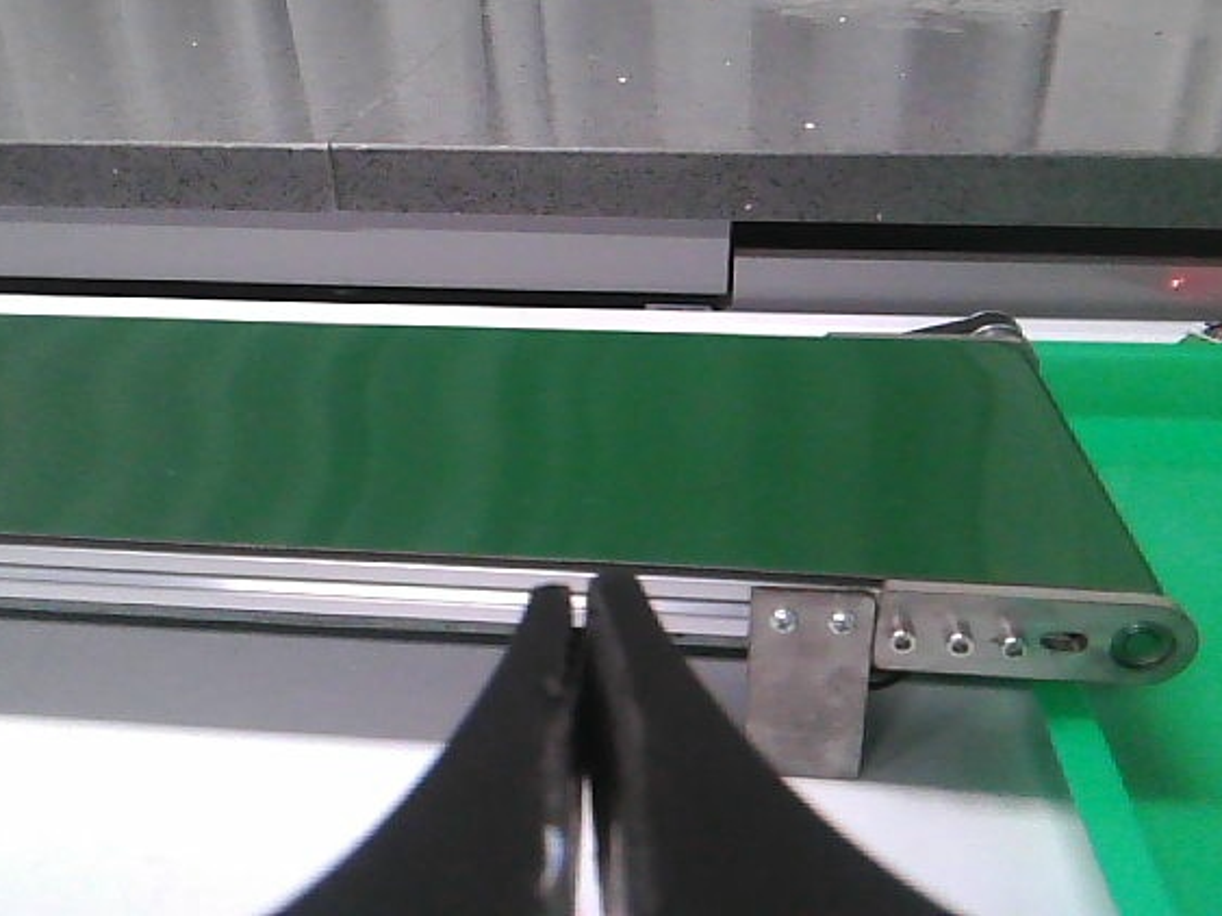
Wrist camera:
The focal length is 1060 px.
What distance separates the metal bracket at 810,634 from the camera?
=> 0.288 meters
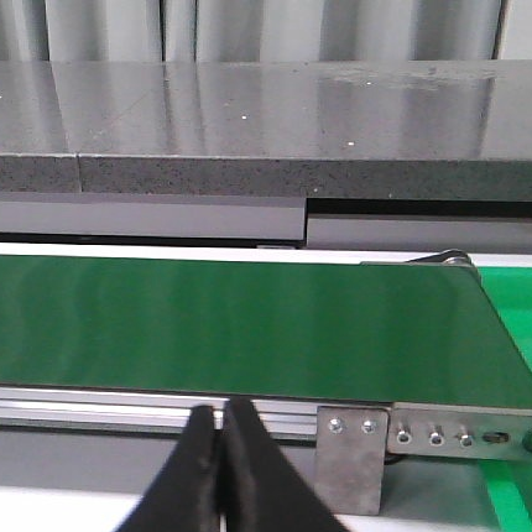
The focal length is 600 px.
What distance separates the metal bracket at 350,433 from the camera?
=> 0.289 meters
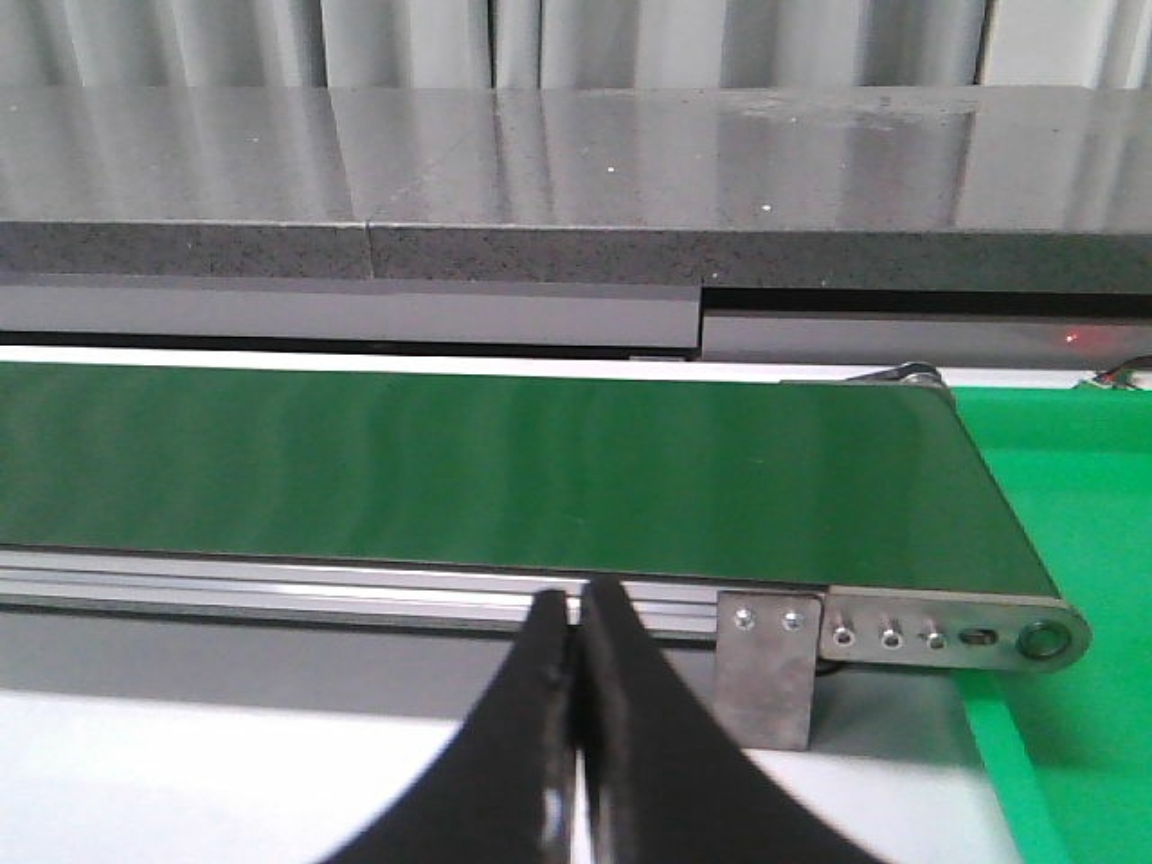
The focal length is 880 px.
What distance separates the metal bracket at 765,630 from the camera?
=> 0.288 meters
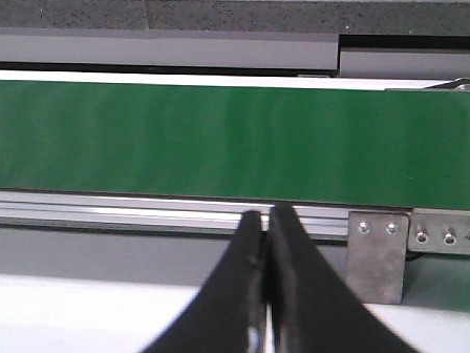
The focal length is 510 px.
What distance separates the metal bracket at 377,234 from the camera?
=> 0.288 meters
